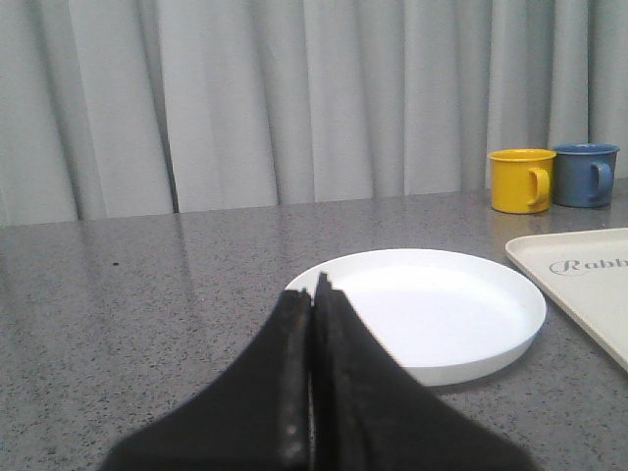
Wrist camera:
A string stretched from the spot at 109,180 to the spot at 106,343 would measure 40.8 centimeters.
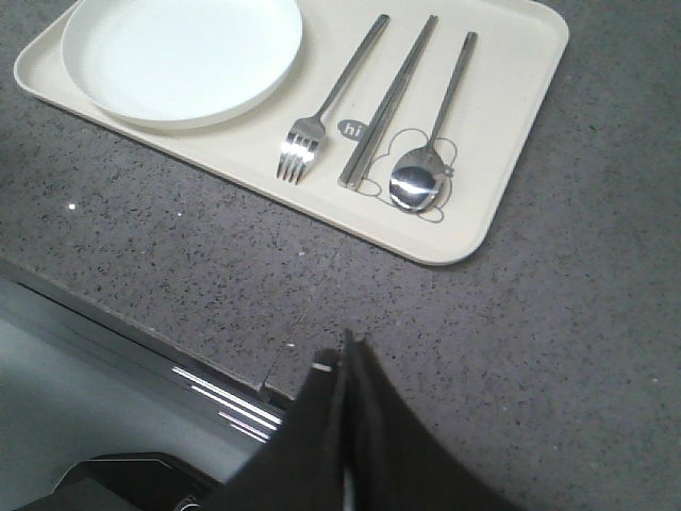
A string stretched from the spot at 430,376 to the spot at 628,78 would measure 29.2 centimeters.
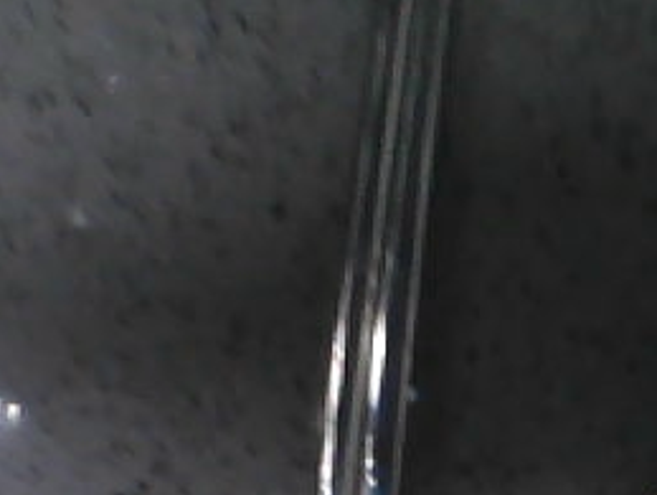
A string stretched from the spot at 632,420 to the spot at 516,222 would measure 3.7 centimeters.
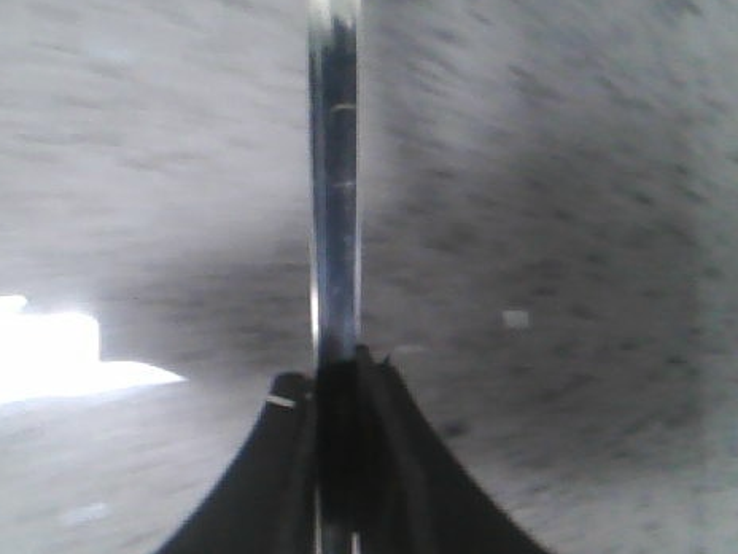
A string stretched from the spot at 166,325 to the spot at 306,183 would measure 3.8 centimeters.
